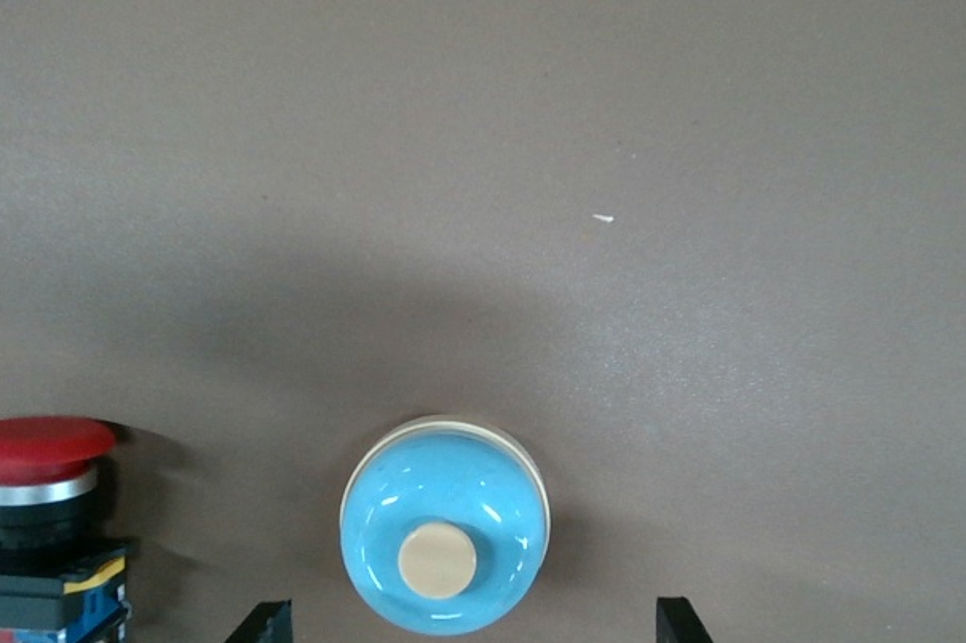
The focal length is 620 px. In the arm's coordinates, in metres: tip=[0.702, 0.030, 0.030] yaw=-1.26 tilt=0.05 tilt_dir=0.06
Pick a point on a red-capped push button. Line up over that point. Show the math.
Red-capped push button: pixel (43, 450)
Going straight down, the gripper lands at: (474, 605)
Gap right in the picture ≈ -0.116 m
Gap up in the picture ≈ 0.044 m
Picture right, in the arm's axes = (cos(yaw), sin(yaw)) = (cos(-1.26), sin(-1.26)) = (0.306, -0.952)
Picture up, in the arm's axes = (-sin(yaw), cos(yaw)) = (0.952, 0.306)
Move = gap right × picture right + gap up × picture up = -0.116 × (0.306, -0.952) + 0.044 × (0.952, 0.306) = (0.006, 0.124) m
Target = tip + move = (0.702, 0.030) + (0.006, 0.124) = (0.708, 0.154) m
Distance to move = √(0.006² + 0.124²) = 0.124 m
Lined up before the move (within 0.02 m)? 0.124 ≥ 0.02, so no
